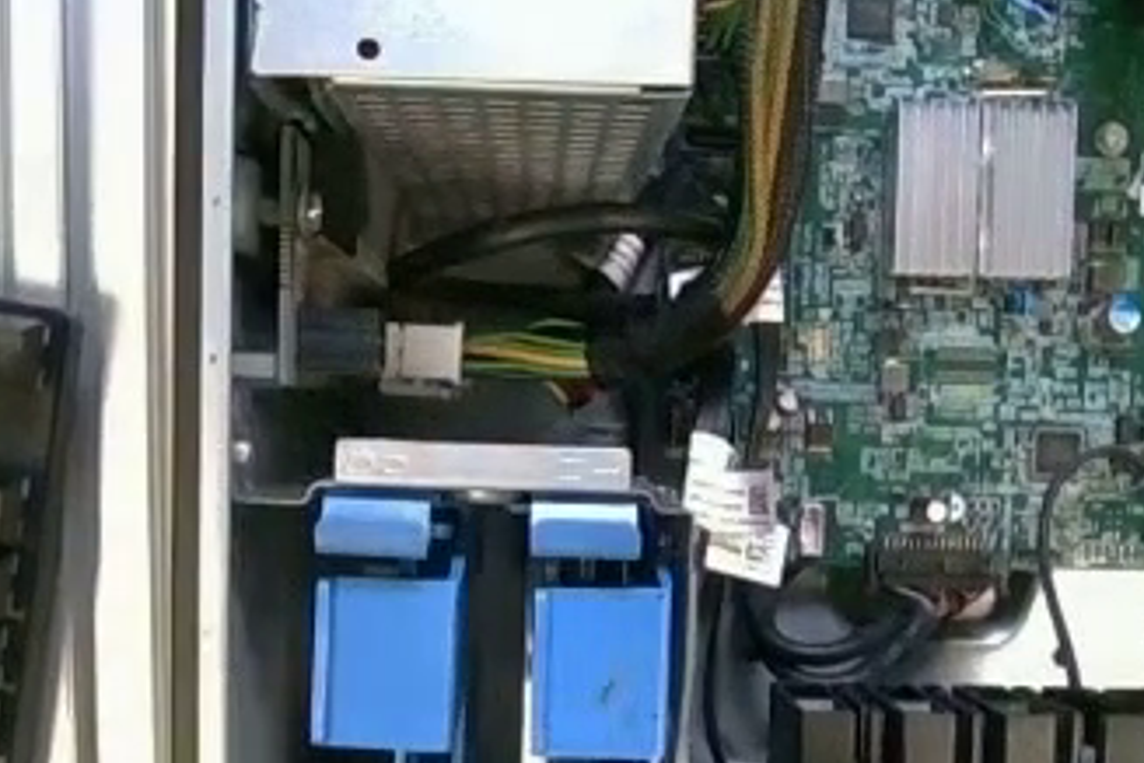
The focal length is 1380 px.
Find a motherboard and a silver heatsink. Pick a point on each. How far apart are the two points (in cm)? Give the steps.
Motherboard: pixel (1107, 218), depth: about 34.4 cm
Silver heatsink: pixel (984, 159), depth: about 33.5 cm
Gap across the image: about 3.6 cm
Depth gap = 34.4 - 33.5 = 0.9 cm
Total distance = sqrt(gap across the image^2 + depth gap^2) = sqrt(3.6^2 + 0.9^2) = 3.7 cm
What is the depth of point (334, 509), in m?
0.207
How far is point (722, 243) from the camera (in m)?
0.274
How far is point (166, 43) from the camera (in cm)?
36.0
